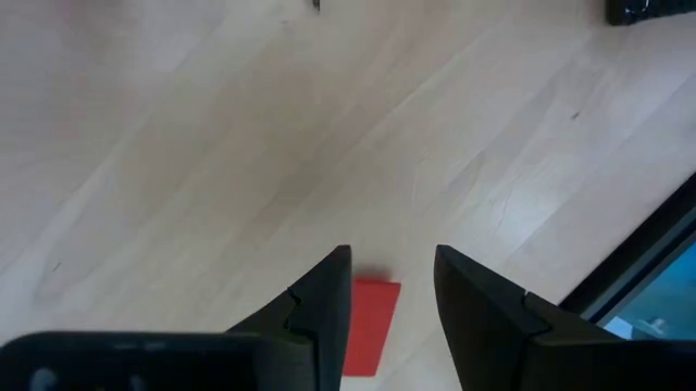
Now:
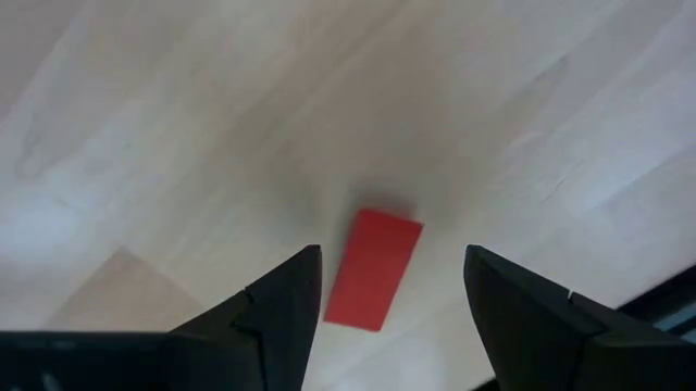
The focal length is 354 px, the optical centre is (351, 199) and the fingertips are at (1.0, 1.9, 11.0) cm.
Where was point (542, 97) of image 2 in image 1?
[471, 179]
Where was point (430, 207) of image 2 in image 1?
[402, 267]
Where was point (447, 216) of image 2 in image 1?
[416, 273]
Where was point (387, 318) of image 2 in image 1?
[380, 364]
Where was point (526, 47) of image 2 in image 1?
[457, 147]
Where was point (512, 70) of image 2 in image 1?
[450, 163]
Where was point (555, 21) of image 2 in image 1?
[474, 128]
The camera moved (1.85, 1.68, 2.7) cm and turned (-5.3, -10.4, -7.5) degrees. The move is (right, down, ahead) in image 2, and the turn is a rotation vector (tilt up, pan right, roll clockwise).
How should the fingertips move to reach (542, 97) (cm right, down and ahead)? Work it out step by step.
Match in image 1: (471, 179)
Lens distortion: small
Corrected for the turn = (471, 179) rotated by (5.3, 10.4, 7.5) degrees = (553, 165)
Disparity in y = 165 - 97 = 68 px
Pixels from centre = 165 - 199 = -34 px
Depth = (focal length * move down - pixels from centre * move ahead) / disparity = (354 * 1.68 - (-34) * 2.7) / 68 = (594.72 - (-91.8)) / 68 = 686.52 / 68 = 10.1 cm
Right of the camera = (x - centre x) * depth / focal length = (542 - 351) * 10.1 / 354 = 5.4 cm
Down from the camera = (y - centre y) * depth / focal length = (97 - 199) * 10.1 / 354 = -2.9 cm
Offset = (right, down, depth) - fingertips = (5.4, -2.9, 10.1) - (1.0, 1.9, 11.0) = (4.4, -4.8, -0.9) cm
Between the fingers? no
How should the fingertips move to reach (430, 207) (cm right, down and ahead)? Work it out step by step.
Match in image 1: (402, 267)
Lens distortion: small
Corrected for the turn = (402, 267) rotated by (5.3, 10.4, 7.5) degrees = (461, 246)
Disparity in y = 246 - 207 = 39 px
Pixels from centre = 246 - 199 = 47 px
Depth = (focal length * move down - pixels from centre * move ahead) / disparity = (354 * 1.68 - 47 * 2.7) / 39 = (594.72 - 126.9) / 39 = 467.82 / 39 = 12.0 cm
Right of the camera = (x - centre x) * depth / focal length = (430 - 351) * 12.0 / 354 = 2.7 cm
Down from the camera = (y - centre y) * depth / focal length = (207 - 199) * 12.0 / 354 = 0.3 cm
Offset = (right, down, depth) - fingertips = (2.7, 0.3, 12.0) - (1.0, 1.9, 11.0) = (1.7, -1.6, 1.0) cm
Between the fingers? no
